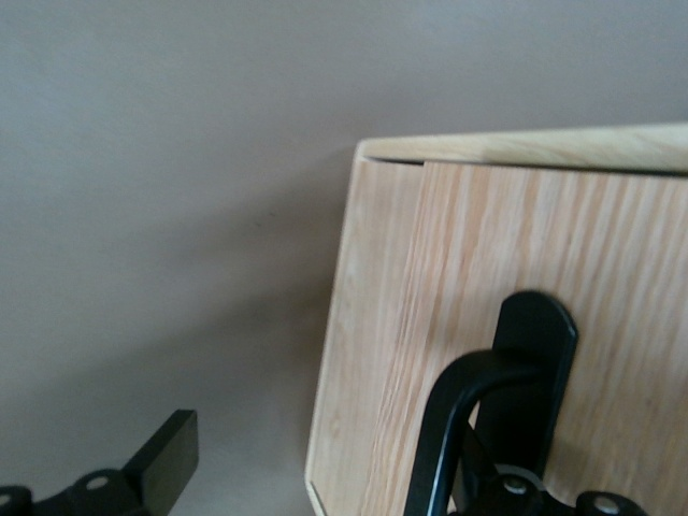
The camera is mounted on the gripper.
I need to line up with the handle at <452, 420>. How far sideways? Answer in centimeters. Right: 4.4 cm
